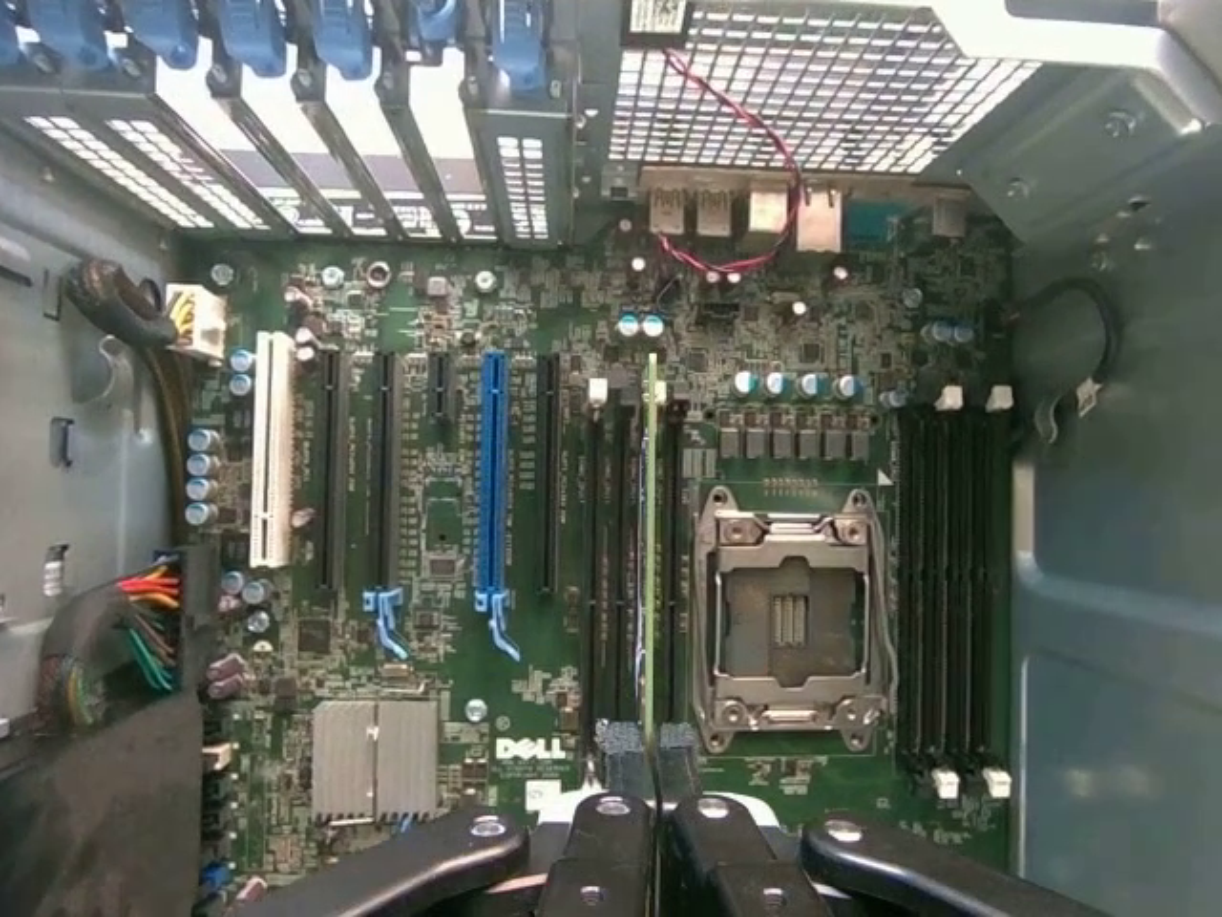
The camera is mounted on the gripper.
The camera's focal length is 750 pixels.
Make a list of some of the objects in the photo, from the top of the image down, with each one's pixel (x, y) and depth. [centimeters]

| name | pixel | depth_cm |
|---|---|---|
| blue plastic clip | [518, 33] | 17.1 |
| blue plastic clip | [342, 39] | 17.1 |
| black RAM slot | [440, 365] | 28.6 |
| black RAM slot | [548, 383] | 28.9 |
| black expansion slot | [386, 428] | 28.5 |
| black RAM slot | [331, 442] | 28.1 |
| black RAM slot | [911, 507] | 29.7 |
| white expansion slot | [270, 522] | 27.1 |
| blue expansion slot | [491, 593] | 28.0 |
| colorful wire bundle | [153, 597] | 24.8 |
| black RAM slot | [590, 627] | 28.9 |
| black RAM slot | [667, 696] | 28.9 |
| green computer motherboard | [377, 700] | 28.4 |

